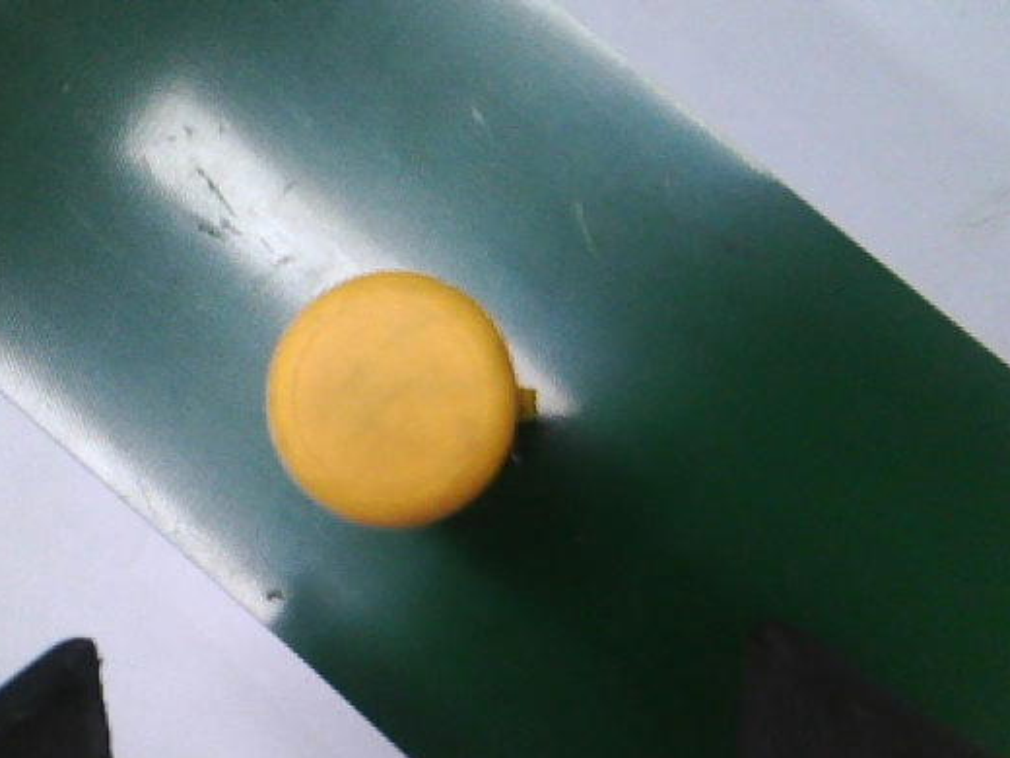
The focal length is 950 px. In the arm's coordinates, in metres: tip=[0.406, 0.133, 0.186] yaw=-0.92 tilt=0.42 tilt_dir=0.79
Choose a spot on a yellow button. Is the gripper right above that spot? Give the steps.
Yellow button: pixel (393, 399)
Spot straight below the gripper: (468, 613)
Offset right in the picture ≈ -0.003 m
Offset up in the picture ≈ 0.035 m
Picture right, in the arm's axes = (cos(yaw), sin(yaw)) = (cos(-0.92), sin(-0.92)) = (0.606, -0.796)
Picture up, in the arm's axes = (-sin(yaw), cos(yaw)) = (0.796, 0.606)
Move = offset right * picture right + offset up * picture up = -0.003 * (0.606, -0.796) + 0.035 * (0.796, 0.606) = (0.026, 0.024) m
New position = tip + move = (0.406, 0.133) + (0.026, 0.024) = (0.432, 0.157) m
Length of the move = sqrt(0.026^2 + 0.024^2) = 0.035 m
Lined up (within 0.02 m)? 0.035 >= 0.02, so no
